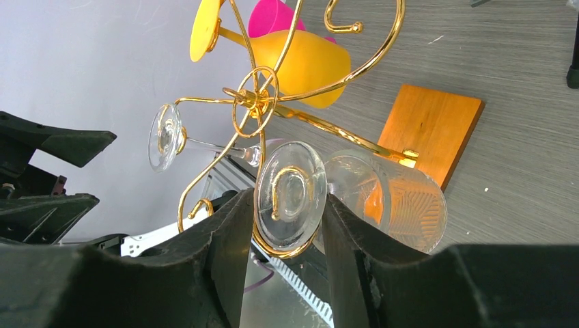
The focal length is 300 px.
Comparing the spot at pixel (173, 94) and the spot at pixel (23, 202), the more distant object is the spot at pixel (173, 94).
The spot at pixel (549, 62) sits 13.9 inches from the camera.
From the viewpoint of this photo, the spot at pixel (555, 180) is 13.3 inches away.
